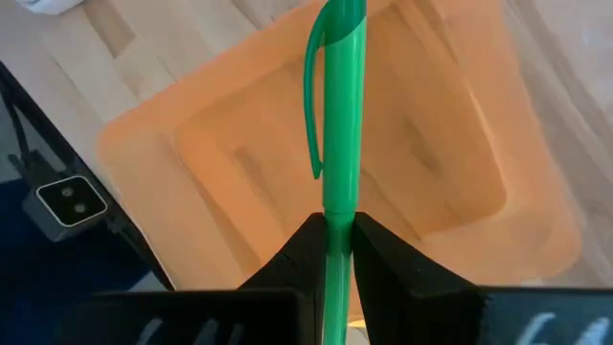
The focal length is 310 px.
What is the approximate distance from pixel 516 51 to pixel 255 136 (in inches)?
7.62

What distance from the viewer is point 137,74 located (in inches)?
10.53

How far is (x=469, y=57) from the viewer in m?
0.206

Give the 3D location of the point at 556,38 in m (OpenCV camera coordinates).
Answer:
(0.152, -0.084, 0.192)

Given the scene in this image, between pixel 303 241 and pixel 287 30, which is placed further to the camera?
pixel 287 30

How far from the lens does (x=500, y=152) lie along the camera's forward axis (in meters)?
0.217

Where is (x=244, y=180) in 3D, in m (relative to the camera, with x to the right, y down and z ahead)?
(-0.059, 0.006, 0.269)

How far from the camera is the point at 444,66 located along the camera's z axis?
0.210m

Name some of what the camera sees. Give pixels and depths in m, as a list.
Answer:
- bright green pen (341, 114): 0.092 m

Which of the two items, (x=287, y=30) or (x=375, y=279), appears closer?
(x=375, y=279)

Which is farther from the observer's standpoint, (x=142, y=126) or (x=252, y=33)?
(x=142, y=126)

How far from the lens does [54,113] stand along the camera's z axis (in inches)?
11.80

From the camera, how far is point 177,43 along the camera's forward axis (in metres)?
0.252

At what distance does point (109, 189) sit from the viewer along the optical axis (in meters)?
0.308

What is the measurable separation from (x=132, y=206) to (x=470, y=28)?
1.071 feet

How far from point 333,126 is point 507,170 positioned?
181mm

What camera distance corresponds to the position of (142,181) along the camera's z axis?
11.63 inches

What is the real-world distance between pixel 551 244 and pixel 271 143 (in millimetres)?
223
